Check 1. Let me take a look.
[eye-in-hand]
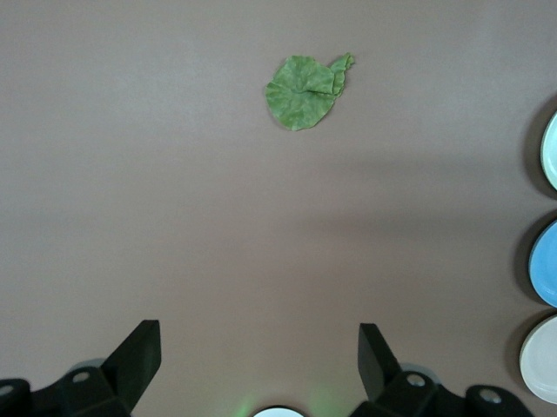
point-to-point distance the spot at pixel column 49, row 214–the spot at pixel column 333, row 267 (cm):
52.5
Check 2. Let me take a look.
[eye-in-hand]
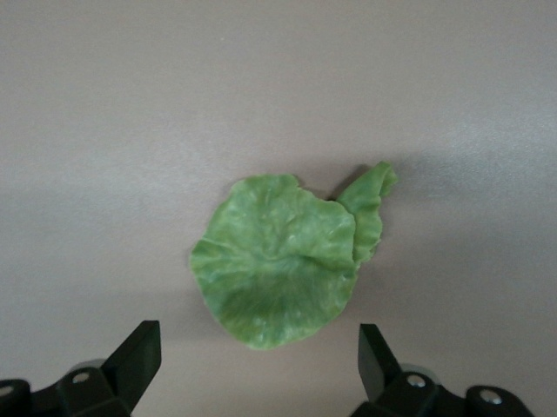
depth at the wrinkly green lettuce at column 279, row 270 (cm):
22.4
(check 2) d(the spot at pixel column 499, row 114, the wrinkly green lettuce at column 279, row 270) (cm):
17.6
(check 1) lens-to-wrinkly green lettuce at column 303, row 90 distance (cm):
53.6
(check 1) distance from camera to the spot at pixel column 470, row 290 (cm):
62.6
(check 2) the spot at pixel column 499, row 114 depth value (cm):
21.8
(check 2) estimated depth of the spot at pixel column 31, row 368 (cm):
24.0
